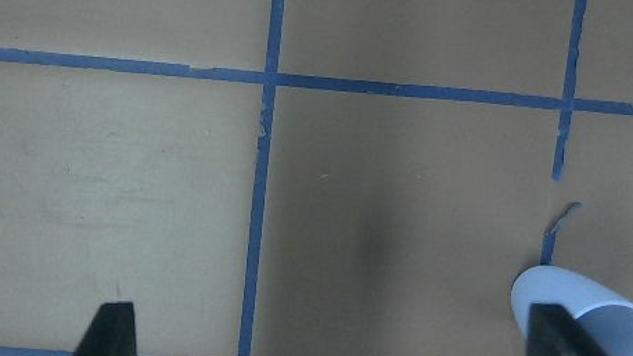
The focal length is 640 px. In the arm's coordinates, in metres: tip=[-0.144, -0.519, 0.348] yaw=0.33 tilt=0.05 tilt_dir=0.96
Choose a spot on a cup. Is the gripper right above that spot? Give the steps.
Cup: at (628, 334)
Going straight down, the gripper lands at: (275, 126)
Error right in the picture ≈ 0.252 m
Error up in the picture ≈ -0.144 m
Picture right, in the arm's axes = (cos(yaw), sin(yaw)) = (cos(0.33), sin(0.33)) = (0.946, 0.324)
Picture up, in the arm's axes = (-sin(yaw), cos(yaw)) = (-0.324, 0.946)
Move = error right × picture right + error up × picture up = 0.252 × (0.946, 0.324) + (-0.144) × (-0.324, 0.946) = (0.285, -0.055) m
Goal = tip + move = (-0.144, -0.519) + (0.285, -0.055) = (0.141, -0.574) m
Distance to move = √(0.285² + (-0.055)²) = 0.290 m
Lined up (within 0.02 m)? 0.290 ≥ 0.02, so no
